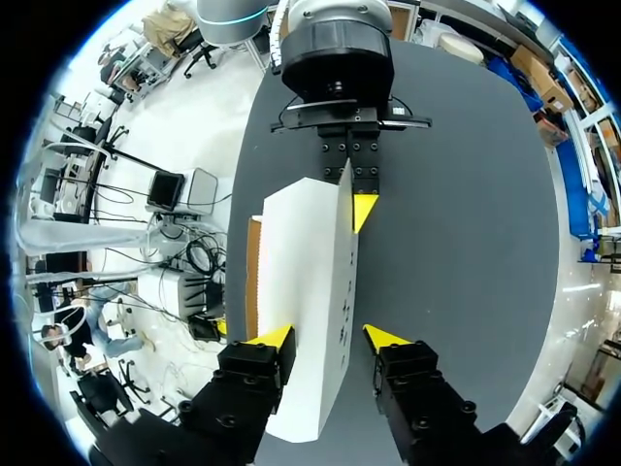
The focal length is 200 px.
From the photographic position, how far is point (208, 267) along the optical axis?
1000mm

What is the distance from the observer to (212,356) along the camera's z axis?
1.149 m

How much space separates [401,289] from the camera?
0.910 ft

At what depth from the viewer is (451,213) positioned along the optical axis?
27.0 cm

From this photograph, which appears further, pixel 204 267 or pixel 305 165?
pixel 204 267

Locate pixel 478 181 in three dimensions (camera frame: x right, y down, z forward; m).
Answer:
(0.264, -0.115, 0.264)

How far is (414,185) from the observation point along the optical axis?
0.909ft

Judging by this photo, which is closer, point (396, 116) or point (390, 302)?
point (396, 116)

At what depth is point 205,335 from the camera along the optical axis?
106.5 centimetres

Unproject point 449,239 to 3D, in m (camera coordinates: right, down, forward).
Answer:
(0.190, -0.014, 0.270)

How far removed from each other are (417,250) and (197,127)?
1.774 metres

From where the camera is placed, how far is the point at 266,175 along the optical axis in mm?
301

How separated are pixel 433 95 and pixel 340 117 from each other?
1.026 feet

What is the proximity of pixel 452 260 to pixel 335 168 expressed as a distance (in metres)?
0.234

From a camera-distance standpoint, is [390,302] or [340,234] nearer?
[340,234]

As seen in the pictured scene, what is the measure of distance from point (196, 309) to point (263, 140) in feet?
3.349

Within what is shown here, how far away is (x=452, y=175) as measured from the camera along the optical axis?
270 mm

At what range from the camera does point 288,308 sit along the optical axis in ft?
0.377

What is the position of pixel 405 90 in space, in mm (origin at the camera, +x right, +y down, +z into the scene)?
(151, -297, 278)

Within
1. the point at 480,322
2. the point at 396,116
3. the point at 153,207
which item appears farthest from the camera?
the point at 153,207

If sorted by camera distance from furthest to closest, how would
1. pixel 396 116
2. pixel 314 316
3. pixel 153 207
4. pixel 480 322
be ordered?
pixel 153 207
pixel 480 322
pixel 396 116
pixel 314 316

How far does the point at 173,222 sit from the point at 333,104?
1.220 m
